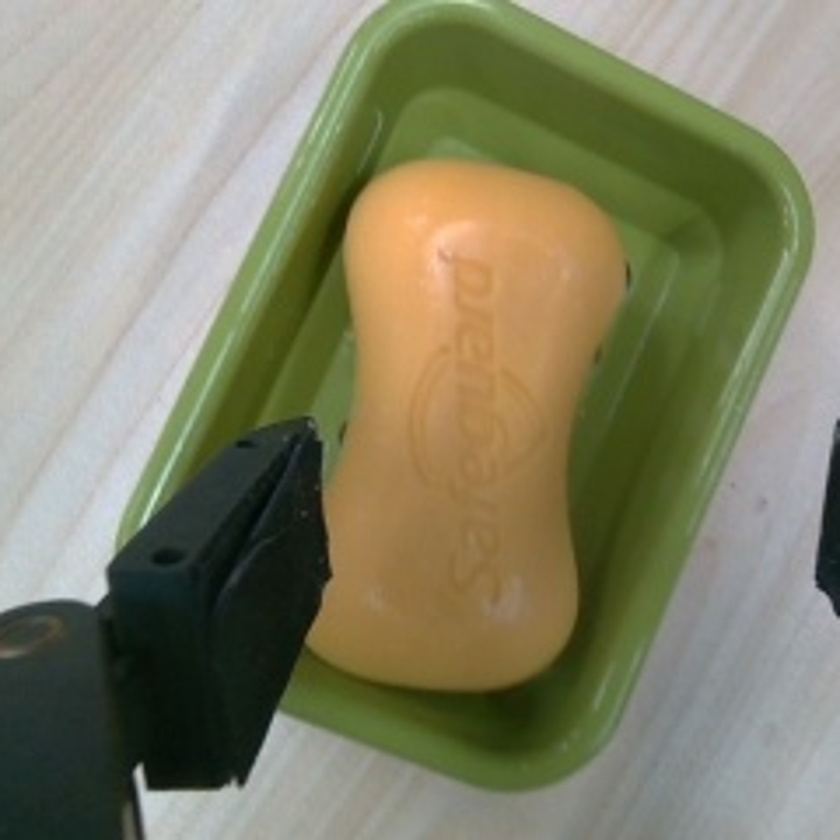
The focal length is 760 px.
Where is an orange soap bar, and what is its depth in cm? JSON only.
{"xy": [467, 442], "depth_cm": 12.4}
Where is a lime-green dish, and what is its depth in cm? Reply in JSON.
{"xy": [726, 264], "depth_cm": 15.5}
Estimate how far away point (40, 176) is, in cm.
15.5
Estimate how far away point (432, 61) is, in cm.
14.6
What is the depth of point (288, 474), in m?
0.086
